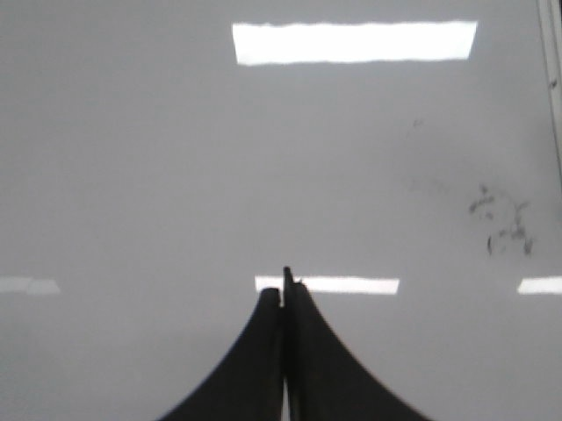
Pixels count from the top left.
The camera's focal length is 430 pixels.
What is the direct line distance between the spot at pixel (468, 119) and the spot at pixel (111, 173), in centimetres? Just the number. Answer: 32.8
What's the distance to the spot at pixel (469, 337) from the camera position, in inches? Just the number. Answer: 13.7
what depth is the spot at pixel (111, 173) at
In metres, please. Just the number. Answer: 0.394
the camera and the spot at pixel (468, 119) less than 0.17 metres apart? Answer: No
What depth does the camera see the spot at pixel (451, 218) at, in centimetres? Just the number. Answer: 37.5
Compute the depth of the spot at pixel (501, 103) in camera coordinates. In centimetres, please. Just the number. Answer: 39.7
